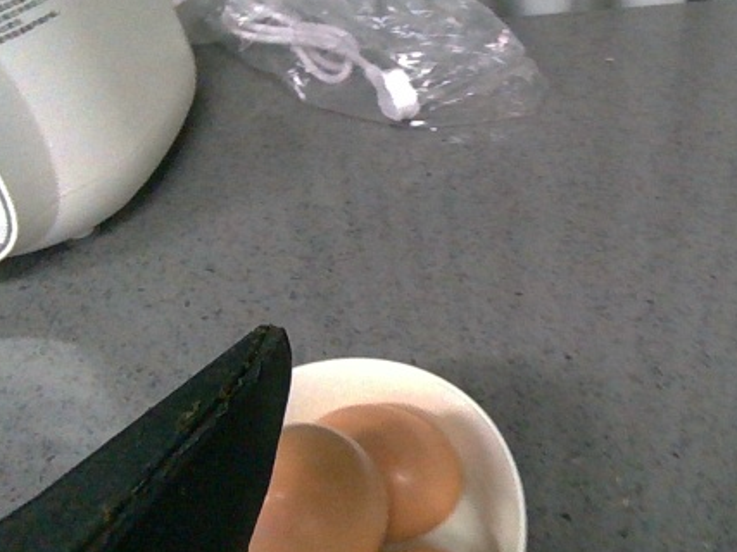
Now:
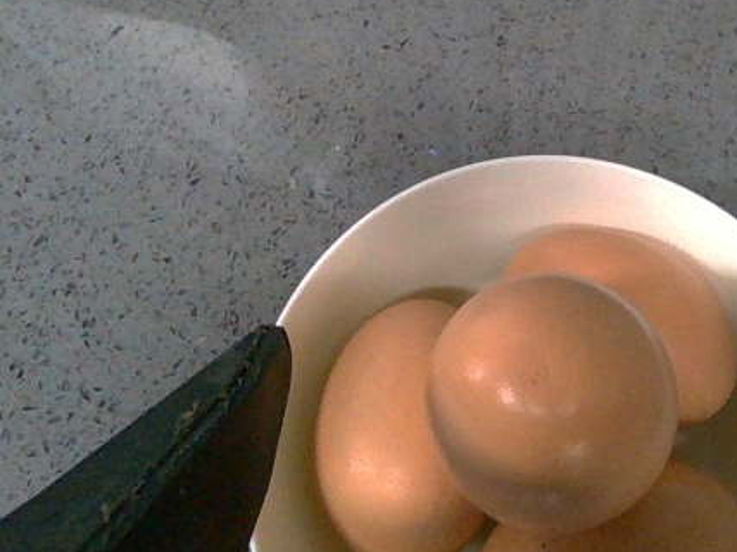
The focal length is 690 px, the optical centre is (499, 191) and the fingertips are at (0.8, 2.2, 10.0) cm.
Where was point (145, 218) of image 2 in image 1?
[6, 499]
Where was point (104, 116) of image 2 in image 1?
out of view
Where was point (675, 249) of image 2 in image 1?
[411, 407]
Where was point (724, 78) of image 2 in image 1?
[455, 285]
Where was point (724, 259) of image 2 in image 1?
[442, 408]
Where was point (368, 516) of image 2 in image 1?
out of view
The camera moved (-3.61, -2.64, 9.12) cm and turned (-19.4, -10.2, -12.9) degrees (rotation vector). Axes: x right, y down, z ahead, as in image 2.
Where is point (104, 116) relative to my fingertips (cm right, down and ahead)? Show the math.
In image 1: out of view, so can't triangulate
Estimated depth: about 23.6 cm
Right of the camera: about -13.7 cm
Down from the camera: about -2.6 cm
Offset = (right, down, depth) - fingertips = (-13.7, -2.6, 23.6) - (0.8, 2.2, 10.0) = (-14.5, -4.8, 13.6) cm
Between the fingers? no
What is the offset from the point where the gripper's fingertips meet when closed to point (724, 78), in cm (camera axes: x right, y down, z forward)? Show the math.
In image 1: (455, 285)
Lens distortion: small
Corrected for the turn = (455, 285) rotated by (19.4, 10.2, 12.9) degrees = (585, 52)
Parallax in x = 585 - 724 = -139 px
Pixels from centre = 585 - 499 = 86 px
Depth = (focal length * move right - pixels from centre * move ahead) / parallax = (690 * (-3.61) - 86 * 9.12) / (-139) = (-2490.9 - 784.32) / (-139) = -3275.22 / (-139) = 23.6 cm
Right of the camera = (x - centre x) * depth / focal length = (724 - 499) * 23.6 / 690 = 7.7 cm
Down from the camera = (y - centre y) * depth / focal length = (78 - 191) * 23.6 / 690 = -3.9 cm
Offset = (right, down, depth) - fingertips = (7.7, -3.9, 23.6) - (0.8, 2.2, 10.0) = (6.9, -6.1, 13.6) cm
Between the fingers? no
